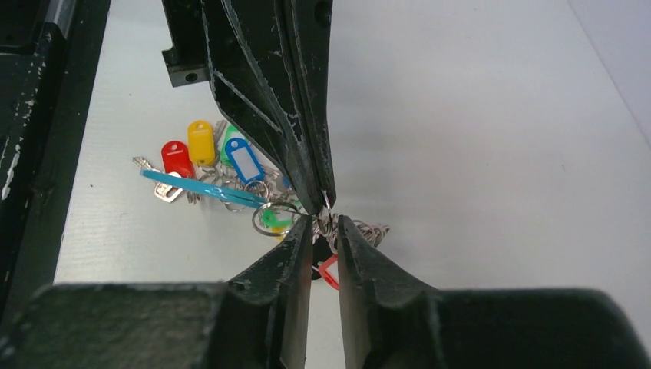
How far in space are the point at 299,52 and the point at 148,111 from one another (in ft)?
0.782

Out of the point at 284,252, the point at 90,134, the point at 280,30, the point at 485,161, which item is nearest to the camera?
the point at 284,252

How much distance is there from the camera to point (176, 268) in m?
0.258

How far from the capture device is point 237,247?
27.6 cm

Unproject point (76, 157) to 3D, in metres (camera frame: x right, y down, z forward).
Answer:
(-0.217, -0.024, 0.281)

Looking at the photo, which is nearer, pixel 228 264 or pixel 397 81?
pixel 228 264

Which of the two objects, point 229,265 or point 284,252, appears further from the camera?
point 229,265

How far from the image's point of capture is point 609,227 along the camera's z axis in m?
0.390

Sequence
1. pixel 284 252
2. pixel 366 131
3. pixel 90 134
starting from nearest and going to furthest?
pixel 284 252, pixel 90 134, pixel 366 131

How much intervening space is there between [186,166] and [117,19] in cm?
18.9

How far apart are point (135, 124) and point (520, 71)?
500 millimetres

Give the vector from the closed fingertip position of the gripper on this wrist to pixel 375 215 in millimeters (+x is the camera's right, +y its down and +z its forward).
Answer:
(48, 13, 171)

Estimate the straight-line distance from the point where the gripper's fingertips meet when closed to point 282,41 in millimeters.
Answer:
77

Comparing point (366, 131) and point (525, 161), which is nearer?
point (366, 131)

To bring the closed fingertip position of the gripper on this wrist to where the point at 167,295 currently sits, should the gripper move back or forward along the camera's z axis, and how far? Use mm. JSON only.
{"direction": "back", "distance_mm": 116}

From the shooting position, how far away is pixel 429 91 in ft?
1.346

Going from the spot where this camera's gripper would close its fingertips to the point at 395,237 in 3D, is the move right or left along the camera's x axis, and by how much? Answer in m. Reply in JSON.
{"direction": "right", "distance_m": 0.066}

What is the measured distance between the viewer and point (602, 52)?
530 mm

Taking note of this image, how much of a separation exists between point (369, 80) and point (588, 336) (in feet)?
1.273

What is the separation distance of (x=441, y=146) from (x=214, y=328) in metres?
0.378

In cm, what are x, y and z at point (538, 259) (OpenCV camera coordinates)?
(22.3, 7.9, 34.7)

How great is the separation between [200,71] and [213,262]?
0.159 metres

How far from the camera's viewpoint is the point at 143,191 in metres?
0.276

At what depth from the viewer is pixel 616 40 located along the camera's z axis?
1.678ft

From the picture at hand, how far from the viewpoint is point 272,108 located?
0.142 metres

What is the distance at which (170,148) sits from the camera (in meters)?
0.293

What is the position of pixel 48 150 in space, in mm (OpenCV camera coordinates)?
(-243, -30, 283)
